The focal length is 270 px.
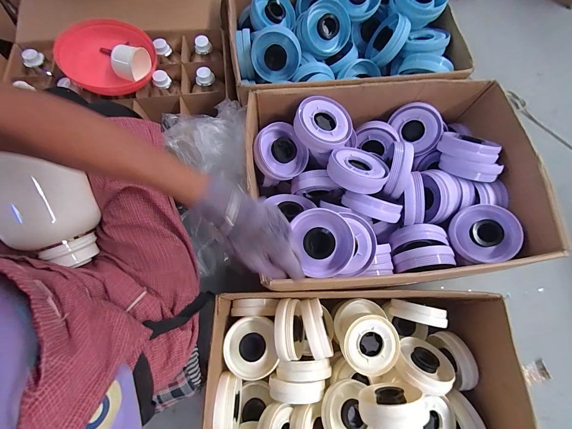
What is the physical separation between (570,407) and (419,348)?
1.552 ft

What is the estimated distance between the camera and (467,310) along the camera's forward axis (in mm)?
685

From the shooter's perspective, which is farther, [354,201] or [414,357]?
[414,357]

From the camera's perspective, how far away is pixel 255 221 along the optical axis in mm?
304

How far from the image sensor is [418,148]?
28.48 inches

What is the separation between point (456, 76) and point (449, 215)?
13.26 inches

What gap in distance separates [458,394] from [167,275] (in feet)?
2.34

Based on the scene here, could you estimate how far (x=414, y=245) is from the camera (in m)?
0.62

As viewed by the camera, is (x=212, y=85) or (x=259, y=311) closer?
(x=259, y=311)

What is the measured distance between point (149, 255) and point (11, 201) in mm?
181

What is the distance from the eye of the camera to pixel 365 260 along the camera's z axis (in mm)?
546

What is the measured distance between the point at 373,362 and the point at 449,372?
182 mm

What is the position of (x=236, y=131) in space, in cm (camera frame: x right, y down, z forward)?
(-11.6, -19.5, 64.4)

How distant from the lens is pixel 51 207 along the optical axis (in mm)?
383

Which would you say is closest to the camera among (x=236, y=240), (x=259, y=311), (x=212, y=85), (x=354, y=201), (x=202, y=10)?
(x=236, y=240)

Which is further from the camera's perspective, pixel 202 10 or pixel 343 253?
pixel 202 10

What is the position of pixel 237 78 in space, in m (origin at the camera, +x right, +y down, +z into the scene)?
(-0.111, -0.314, 0.632)

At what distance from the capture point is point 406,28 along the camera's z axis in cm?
71.1

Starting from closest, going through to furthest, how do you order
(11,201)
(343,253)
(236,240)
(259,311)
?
1. (236,240)
2. (11,201)
3. (343,253)
4. (259,311)

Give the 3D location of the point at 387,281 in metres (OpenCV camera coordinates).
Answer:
(0.192, 0.127, 0.517)

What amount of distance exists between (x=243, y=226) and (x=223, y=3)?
0.90m

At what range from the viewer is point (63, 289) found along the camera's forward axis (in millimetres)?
305

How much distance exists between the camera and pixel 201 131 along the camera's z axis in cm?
63.4
